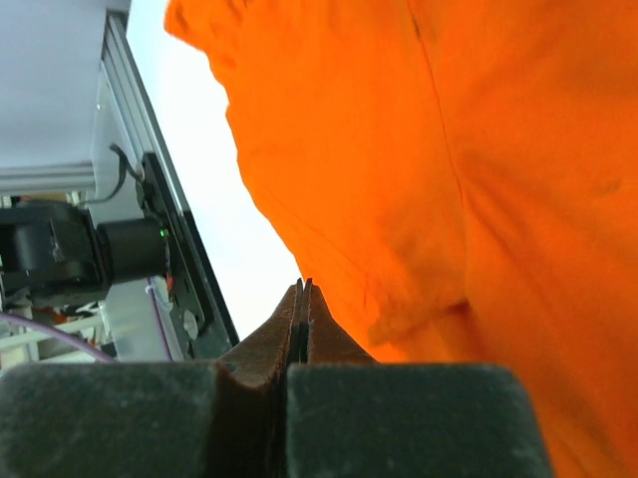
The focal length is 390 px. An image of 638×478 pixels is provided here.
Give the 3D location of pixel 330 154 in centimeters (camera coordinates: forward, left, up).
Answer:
(19.2, -0.4, 4.2)

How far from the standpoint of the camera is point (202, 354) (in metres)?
0.385

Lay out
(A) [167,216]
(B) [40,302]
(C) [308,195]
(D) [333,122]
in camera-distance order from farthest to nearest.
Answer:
(A) [167,216]
(B) [40,302]
(C) [308,195]
(D) [333,122]

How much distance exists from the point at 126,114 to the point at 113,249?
196mm

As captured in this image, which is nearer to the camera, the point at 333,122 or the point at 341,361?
the point at 341,361

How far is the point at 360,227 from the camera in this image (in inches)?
7.27

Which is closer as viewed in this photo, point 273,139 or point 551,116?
point 551,116

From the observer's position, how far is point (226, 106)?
277mm

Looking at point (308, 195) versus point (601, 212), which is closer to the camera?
point (601, 212)

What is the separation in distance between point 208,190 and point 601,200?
0.275m

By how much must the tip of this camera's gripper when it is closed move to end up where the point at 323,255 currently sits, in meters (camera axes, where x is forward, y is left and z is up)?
(0.062, -0.007, 0.012)

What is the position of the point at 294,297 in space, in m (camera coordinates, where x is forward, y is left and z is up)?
(0.129, 0.009, -0.018)

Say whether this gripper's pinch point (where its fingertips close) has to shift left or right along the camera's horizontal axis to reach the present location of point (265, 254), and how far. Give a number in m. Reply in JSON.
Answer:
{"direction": "left", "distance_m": 0.032}

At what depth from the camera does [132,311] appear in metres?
0.582

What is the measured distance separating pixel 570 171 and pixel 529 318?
5.0cm

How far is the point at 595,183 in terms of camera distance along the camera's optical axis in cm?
10.9

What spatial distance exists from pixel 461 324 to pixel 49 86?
60.6 cm

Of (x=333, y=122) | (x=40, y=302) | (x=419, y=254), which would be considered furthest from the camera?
(x=40, y=302)

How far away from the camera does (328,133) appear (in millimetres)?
189

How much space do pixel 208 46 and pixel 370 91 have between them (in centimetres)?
14.4

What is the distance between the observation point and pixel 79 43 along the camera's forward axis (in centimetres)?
48.3

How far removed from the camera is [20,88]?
0.505 m

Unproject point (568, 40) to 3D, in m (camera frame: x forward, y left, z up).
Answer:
(0.106, -0.068, 0.055)

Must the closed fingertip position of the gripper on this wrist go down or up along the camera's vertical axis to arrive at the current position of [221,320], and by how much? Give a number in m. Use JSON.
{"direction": "down", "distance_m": 0.050}

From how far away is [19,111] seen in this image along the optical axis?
534mm

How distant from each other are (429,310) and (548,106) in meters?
0.088

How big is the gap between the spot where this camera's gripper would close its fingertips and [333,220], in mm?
59
